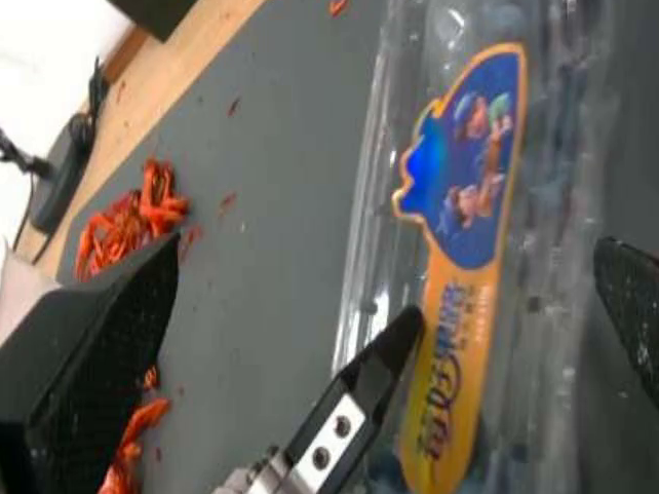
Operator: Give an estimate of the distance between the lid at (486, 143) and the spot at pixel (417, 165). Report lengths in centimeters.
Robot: My estimate is 3.2 cm.
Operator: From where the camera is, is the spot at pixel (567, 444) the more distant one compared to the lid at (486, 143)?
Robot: No.
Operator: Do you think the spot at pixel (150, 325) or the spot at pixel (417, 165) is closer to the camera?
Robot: The spot at pixel (150, 325) sits closer.
